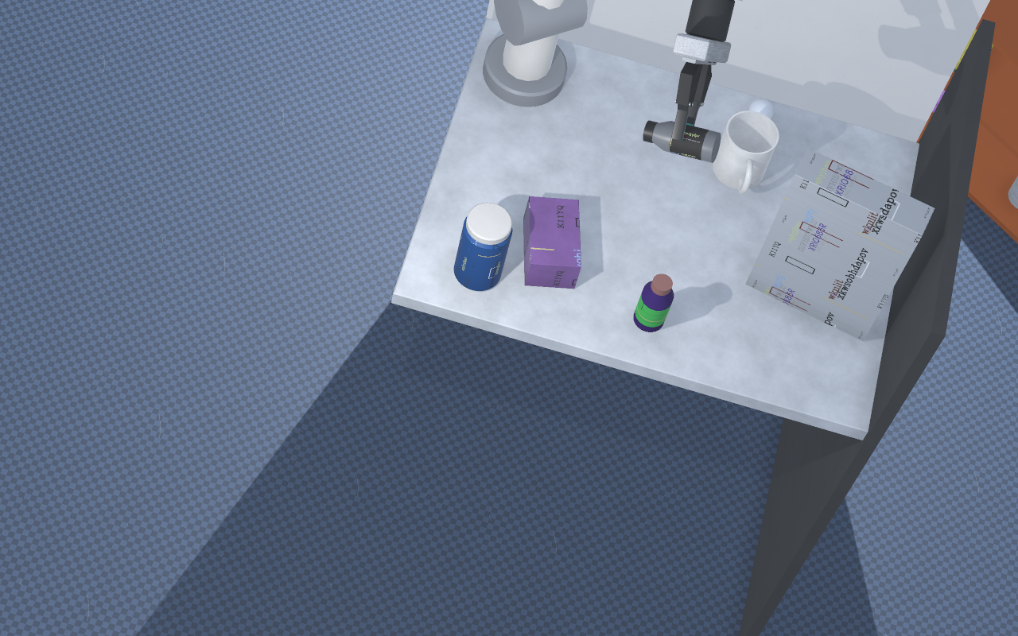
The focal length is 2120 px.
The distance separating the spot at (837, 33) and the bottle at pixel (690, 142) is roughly 0.62 metres.
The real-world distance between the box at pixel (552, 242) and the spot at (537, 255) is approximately 0.03 metres.
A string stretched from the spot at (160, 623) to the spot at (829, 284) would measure 1.36 metres.
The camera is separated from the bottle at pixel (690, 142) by 2.93 metres.
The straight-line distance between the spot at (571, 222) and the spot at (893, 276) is 0.48 metres.
